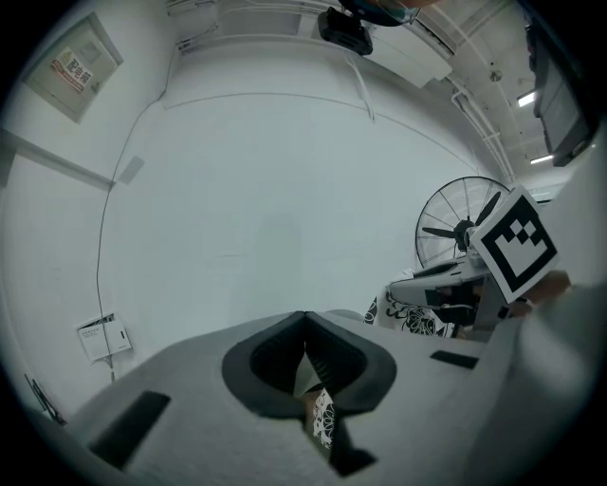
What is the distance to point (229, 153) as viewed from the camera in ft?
2.378

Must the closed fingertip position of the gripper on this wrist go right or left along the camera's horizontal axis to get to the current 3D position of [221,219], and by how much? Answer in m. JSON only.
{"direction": "left", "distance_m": 0.456}

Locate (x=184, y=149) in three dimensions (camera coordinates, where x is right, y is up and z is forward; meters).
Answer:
(-0.765, 0.589, 0.661)

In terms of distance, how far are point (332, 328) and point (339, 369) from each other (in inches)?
0.99

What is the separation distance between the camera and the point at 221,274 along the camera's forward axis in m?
0.698

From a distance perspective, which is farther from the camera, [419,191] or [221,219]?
[419,191]

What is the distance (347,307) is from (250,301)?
1.910 feet

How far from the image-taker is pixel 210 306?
0.673m

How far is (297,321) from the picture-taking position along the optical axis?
0.304 ft

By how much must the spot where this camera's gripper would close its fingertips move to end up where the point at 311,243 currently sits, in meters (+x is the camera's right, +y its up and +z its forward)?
(0.034, 0.042, 0.695)

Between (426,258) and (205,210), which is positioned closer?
(205,210)

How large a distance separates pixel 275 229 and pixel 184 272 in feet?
1.887

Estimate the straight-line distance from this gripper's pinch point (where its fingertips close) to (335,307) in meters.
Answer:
0.811

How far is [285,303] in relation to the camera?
761 mm

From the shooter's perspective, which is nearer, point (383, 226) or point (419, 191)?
point (383, 226)

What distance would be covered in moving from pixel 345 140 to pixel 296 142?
1.205 ft

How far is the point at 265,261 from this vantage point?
750 mm

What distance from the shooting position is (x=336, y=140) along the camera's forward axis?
86.8 centimetres

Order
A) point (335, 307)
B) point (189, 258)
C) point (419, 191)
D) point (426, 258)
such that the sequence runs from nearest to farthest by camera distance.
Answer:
1. point (189, 258)
2. point (335, 307)
3. point (426, 258)
4. point (419, 191)

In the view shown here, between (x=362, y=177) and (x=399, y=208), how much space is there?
37.5 centimetres

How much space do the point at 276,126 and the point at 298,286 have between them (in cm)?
102.0

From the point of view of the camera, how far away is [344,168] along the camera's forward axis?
34.21 inches

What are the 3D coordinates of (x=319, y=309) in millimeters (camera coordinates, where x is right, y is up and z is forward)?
(89, -406, 798)

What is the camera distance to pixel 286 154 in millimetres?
795

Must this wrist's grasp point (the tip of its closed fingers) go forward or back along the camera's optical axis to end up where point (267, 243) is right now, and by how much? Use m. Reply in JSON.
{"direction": "forward", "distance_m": 0.647}

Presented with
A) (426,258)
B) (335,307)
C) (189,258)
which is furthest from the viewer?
(426,258)

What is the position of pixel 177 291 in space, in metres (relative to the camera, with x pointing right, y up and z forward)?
(-0.718, -0.287, 0.633)
